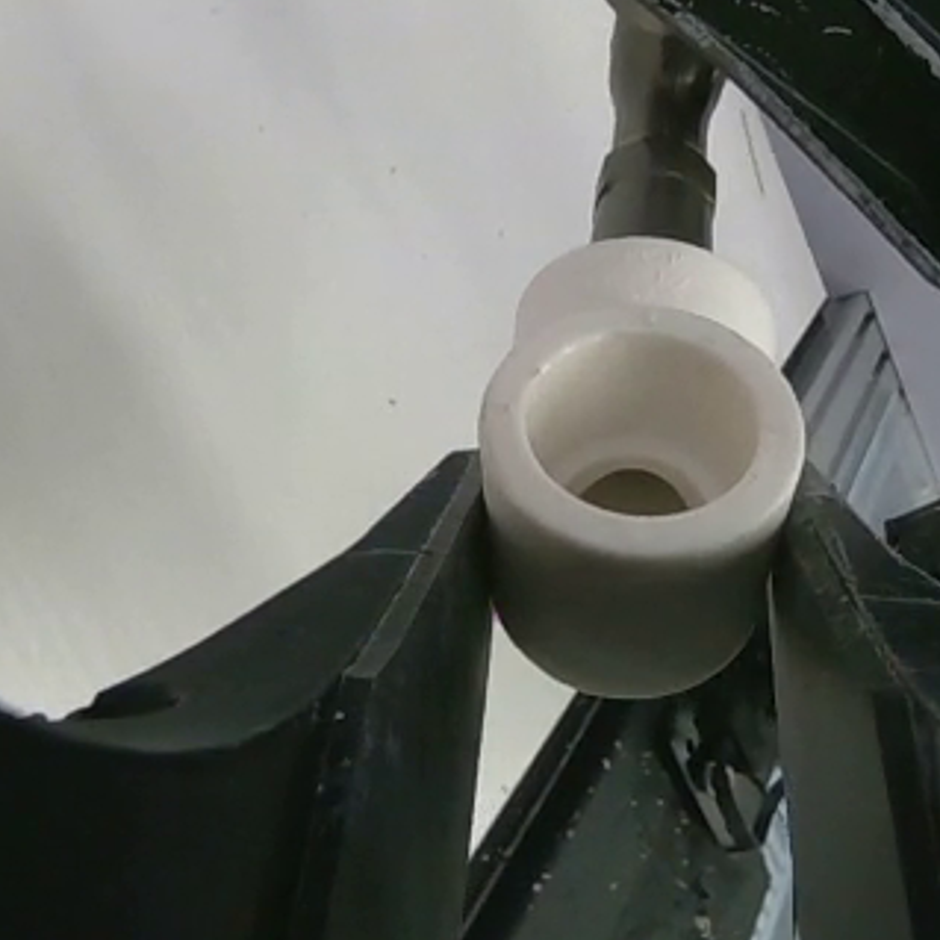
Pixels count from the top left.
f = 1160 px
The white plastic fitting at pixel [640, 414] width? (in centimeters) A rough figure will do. approximately 3 centimeters
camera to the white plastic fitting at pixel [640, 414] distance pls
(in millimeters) approximately 140 millimeters
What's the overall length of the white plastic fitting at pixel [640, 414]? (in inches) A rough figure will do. approximately 2 inches
